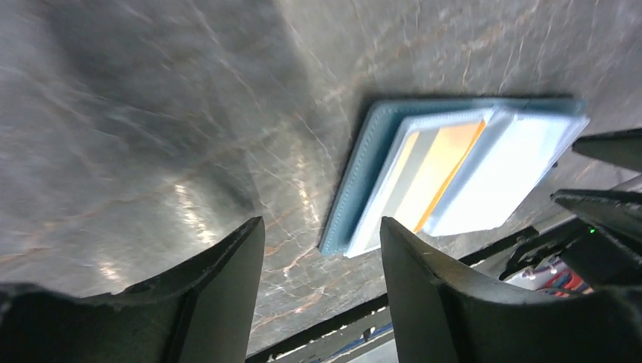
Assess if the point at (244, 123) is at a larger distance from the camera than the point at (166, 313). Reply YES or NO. YES
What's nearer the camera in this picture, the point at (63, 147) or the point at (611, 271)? point at (63, 147)
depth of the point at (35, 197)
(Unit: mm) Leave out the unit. 105
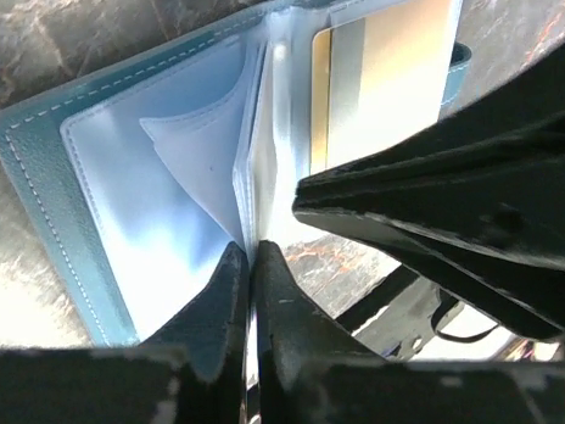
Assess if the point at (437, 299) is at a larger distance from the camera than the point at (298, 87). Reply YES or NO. YES
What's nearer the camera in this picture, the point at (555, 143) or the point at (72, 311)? point at (555, 143)
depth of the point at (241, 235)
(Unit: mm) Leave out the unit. 143
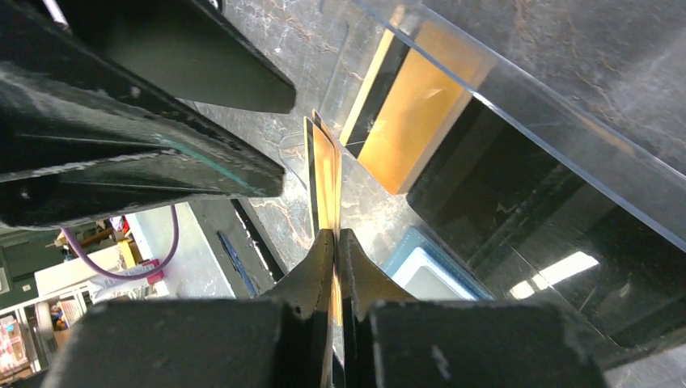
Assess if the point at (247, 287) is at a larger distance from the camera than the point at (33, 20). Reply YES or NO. YES
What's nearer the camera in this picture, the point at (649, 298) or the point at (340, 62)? point at (649, 298)
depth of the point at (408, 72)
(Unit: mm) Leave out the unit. 178
